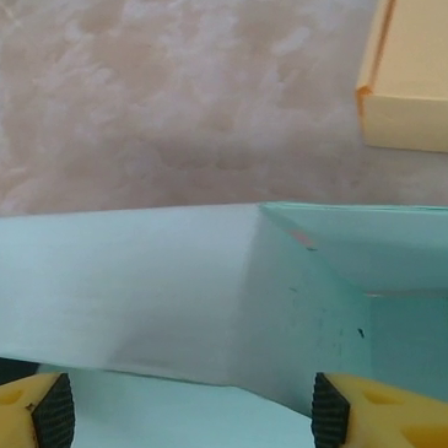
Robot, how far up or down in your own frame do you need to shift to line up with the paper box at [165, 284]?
Up: 1.5 centimetres.
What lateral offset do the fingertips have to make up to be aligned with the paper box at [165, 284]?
Left: 0.6 centimetres.
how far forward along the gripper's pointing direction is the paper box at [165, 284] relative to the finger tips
1.6 centimetres.
